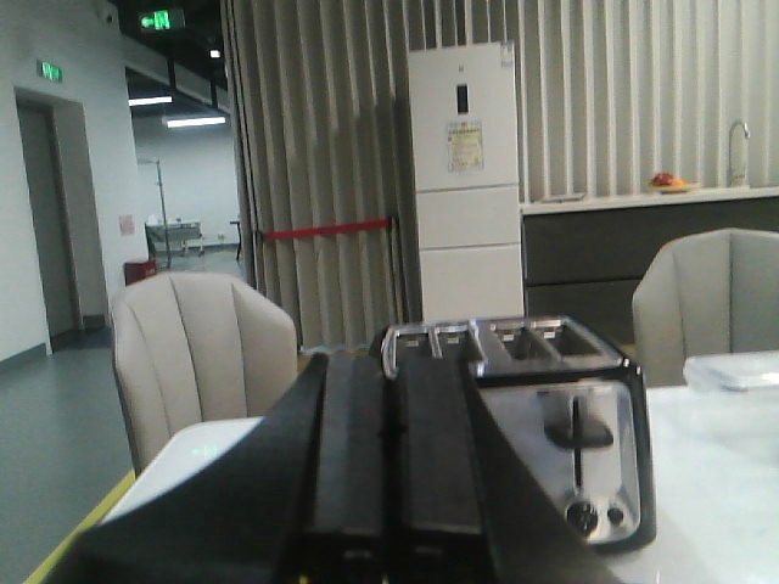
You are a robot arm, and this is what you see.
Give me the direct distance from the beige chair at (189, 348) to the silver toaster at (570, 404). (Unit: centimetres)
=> Just about 127.7 centimeters.
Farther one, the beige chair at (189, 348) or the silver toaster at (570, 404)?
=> The beige chair is deeper.
